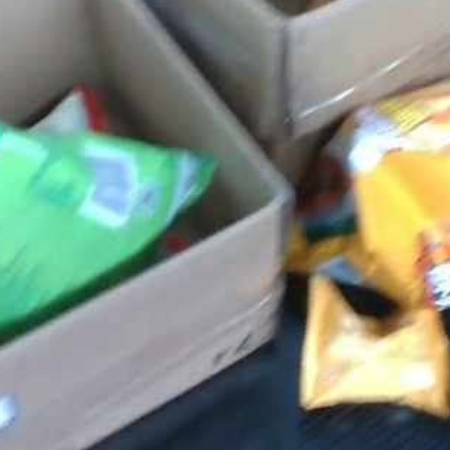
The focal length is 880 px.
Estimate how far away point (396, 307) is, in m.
0.494
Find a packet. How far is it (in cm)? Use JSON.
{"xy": [357, 358], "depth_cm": 46.3}
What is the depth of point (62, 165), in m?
0.376
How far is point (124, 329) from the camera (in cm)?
38.1
